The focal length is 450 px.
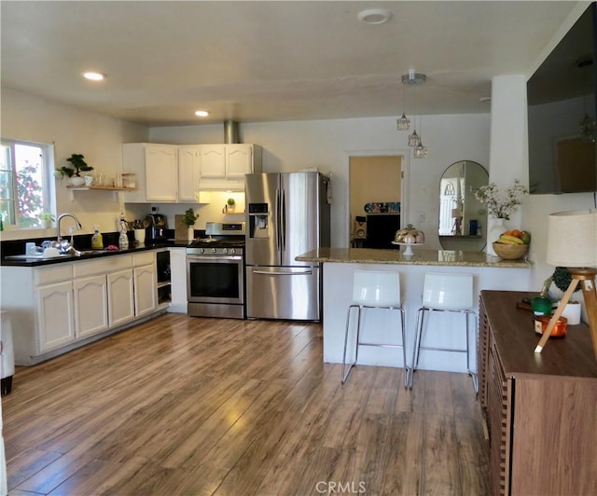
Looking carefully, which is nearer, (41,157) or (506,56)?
(506,56)

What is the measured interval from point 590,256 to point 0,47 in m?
3.55

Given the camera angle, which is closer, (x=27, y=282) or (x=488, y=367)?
(x=488, y=367)

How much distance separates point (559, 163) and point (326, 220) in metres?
3.31

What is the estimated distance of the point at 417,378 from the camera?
3.49 meters

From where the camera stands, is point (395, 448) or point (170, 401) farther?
point (170, 401)

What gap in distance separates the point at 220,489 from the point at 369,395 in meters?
1.38

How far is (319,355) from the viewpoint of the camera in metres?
4.04

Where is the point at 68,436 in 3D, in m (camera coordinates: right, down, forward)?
(-1.32, 1.09, 2.61)

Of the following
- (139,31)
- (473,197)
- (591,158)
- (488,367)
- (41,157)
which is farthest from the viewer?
(473,197)

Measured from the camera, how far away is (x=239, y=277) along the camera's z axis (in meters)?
5.38

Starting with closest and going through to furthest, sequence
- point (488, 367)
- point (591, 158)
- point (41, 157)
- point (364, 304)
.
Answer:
point (591, 158) → point (488, 367) → point (364, 304) → point (41, 157)

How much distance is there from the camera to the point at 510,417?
5.17 ft

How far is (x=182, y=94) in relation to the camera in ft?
14.0

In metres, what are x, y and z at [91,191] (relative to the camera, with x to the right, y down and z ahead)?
(-2.30, -0.63, 5.06)

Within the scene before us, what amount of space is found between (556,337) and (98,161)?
490 centimetres

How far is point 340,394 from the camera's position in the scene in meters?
3.19

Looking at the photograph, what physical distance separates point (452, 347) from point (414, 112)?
2.81 metres

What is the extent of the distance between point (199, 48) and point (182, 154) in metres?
2.83

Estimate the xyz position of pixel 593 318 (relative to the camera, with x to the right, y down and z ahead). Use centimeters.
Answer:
(103, 25, 158)

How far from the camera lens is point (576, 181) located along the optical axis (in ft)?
6.90

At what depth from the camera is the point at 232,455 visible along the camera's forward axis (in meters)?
2.41

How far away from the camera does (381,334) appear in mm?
3781
